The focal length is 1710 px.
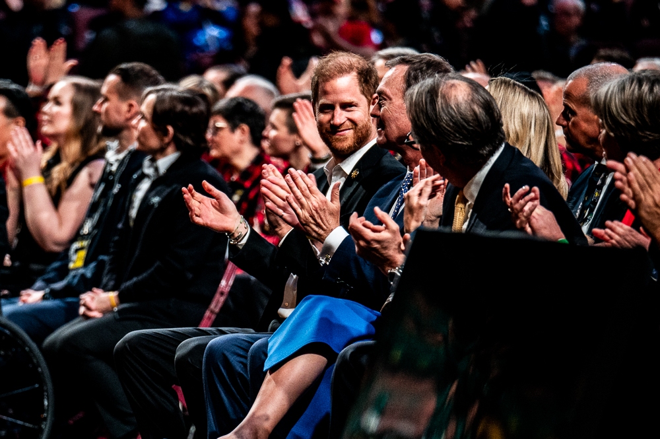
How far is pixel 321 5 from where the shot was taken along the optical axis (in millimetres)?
14406

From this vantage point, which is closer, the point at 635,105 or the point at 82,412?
the point at 635,105

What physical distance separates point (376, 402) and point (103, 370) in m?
3.66

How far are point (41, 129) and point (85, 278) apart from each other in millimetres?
1597

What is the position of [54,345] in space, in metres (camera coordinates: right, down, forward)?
(-1.28, 0.58, 7.91)

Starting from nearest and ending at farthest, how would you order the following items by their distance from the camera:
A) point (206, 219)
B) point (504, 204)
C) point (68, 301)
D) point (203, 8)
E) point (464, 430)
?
1. point (464, 430)
2. point (504, 204)
3. point (206, 219)
4. point (68, 301)
5. point (203, 8)

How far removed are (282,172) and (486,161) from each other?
438 cm

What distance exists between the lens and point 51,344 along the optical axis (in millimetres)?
7949

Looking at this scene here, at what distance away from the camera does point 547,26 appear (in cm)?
1277

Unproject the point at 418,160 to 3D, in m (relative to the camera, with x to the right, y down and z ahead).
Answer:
(0.33, -0.22, 6.34)

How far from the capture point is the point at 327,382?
5527mm

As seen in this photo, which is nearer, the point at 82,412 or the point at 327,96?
the point at 327,96

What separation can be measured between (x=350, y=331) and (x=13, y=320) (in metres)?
3.58

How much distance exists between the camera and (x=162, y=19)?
1653 cm

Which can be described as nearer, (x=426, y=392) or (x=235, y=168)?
(x=426, y=392)

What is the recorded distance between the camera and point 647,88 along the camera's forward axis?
5238 mm

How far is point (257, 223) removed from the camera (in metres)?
9.25

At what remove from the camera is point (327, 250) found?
573cm

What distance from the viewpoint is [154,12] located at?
16547 mm

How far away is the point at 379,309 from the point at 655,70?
1.26m

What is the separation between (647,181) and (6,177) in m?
5.83

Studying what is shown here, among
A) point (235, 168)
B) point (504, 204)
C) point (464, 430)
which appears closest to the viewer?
point (464, 430)

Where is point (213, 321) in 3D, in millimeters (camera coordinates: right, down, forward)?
(-525, 458, 7695)
